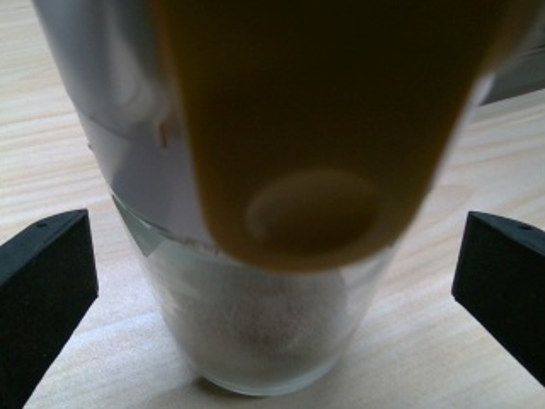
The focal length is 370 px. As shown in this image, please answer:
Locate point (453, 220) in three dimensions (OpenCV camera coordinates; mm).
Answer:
(78, 7, 168)

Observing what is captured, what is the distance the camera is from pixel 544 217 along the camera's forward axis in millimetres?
172

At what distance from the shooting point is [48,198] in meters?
0.167

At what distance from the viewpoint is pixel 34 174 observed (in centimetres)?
17.6

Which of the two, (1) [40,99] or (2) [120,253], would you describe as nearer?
(2) [120,253]

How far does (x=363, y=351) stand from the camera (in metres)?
0.132

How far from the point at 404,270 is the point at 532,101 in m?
0.160

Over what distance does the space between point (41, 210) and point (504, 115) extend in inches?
9.97

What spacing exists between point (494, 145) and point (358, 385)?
0.492ft

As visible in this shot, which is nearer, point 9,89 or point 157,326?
point 157,326

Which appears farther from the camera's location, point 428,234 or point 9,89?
point 9,89

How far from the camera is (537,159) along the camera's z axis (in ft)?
0.648

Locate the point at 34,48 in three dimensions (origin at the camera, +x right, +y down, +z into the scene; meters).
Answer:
(-0.181, -0.119, 0.265)

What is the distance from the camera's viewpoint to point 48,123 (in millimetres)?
204

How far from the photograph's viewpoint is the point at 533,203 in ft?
0.579

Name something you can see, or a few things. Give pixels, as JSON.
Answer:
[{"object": "glass", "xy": [268, 322]}]

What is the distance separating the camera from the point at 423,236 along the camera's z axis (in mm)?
162

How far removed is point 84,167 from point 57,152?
0.020 m
